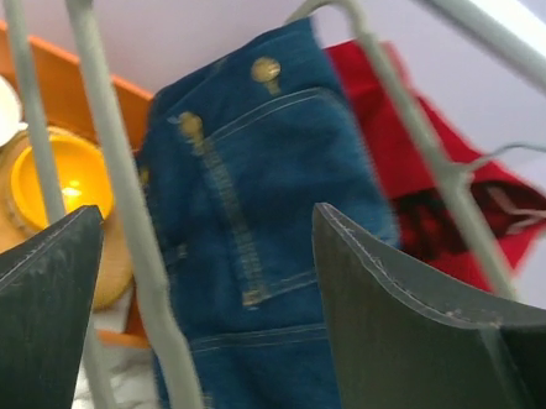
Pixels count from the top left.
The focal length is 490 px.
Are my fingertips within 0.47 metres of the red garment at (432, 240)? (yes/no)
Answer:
yes
